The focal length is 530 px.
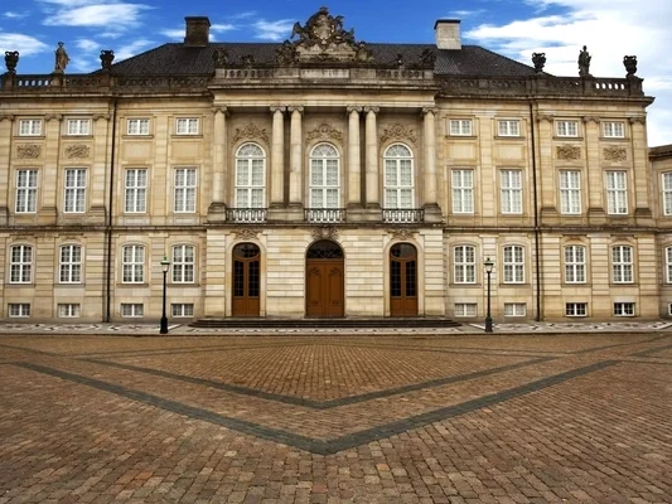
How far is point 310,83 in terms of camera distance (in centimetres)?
3370

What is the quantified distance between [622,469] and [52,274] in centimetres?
3505

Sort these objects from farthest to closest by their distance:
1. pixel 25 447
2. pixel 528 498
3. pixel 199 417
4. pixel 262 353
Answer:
pixel 262 353
pixel 199 417
pixel 25 447
pixel 528 498

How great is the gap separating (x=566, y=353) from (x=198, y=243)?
23.8 metres

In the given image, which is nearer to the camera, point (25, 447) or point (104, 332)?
point (25, 447)

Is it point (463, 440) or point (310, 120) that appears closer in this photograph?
point (463, 440)

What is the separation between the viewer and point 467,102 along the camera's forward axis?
35526mm

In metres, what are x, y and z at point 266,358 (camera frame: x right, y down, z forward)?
(-2.22, 3.41, 16.86)

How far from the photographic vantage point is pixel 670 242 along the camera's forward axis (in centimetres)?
3590

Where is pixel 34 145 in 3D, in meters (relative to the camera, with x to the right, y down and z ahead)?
(-20.05, -7.09, 34.89)

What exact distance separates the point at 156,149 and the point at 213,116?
4.40 meters

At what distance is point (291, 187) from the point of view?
33.3m

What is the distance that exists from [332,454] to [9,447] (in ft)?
14.4

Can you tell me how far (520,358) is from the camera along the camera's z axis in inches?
663

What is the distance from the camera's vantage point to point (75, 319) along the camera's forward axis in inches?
1323

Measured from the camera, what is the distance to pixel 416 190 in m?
34.8

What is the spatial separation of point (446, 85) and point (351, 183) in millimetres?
9573

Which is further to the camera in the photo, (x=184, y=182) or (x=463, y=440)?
(x=184, y=182)

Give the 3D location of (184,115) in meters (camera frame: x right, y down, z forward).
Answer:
(-10.12, -9.15, 35.21)

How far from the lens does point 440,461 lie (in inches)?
264

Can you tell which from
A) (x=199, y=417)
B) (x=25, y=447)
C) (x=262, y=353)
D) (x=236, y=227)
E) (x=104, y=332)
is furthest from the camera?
(x=236, y=227)

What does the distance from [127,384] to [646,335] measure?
23.6 m

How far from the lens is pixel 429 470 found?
637cm
